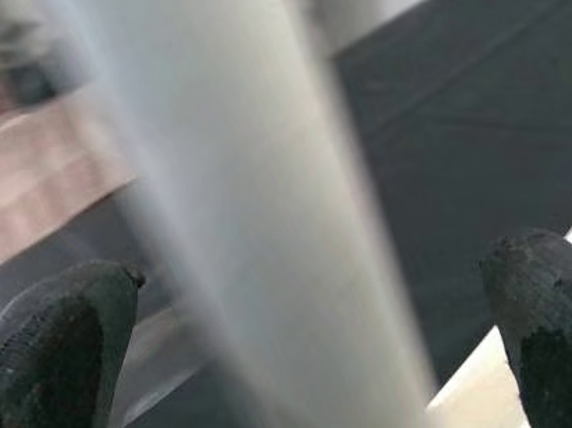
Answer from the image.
Question: What's the camera depth reading for the leg near [248, 229]?
Answer: 10.4 cm

Question: Estimate the camera's range to the spot at pixel [202, 113].
Answer: 9.7 cm

Question: What's the depth to the spot at pixel [6, 164]?
Answer: 95.7 cm

Question: how far is it the spot at pixel [202, 113] to the leg near [248, 229]
Answer: 2.3 cm

